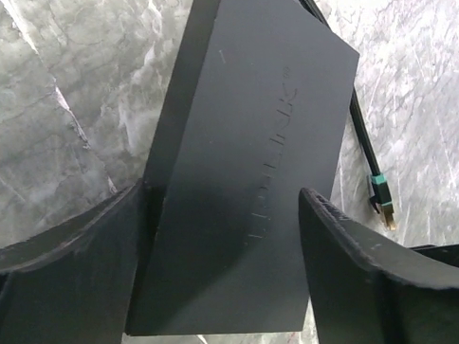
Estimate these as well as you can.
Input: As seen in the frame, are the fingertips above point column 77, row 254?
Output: Yes.
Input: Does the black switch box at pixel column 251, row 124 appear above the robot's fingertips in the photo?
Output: Yes.
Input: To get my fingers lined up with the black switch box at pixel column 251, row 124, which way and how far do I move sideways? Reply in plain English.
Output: The off-center distance of the black switch box from the gripper centerline is 0.01 metres to the right.
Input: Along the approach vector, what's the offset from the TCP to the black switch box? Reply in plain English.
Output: The approach-axis offset between the TCP and the black switch box is 0.03 metres.
